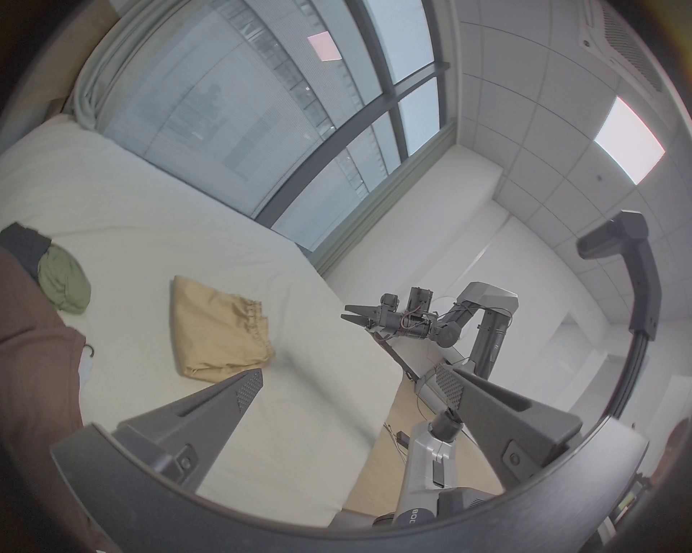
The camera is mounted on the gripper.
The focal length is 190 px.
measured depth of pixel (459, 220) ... 201 centimetres
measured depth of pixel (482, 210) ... 256 centimetres
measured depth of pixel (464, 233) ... 261 centimetres
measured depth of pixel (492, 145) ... 169 centimetres
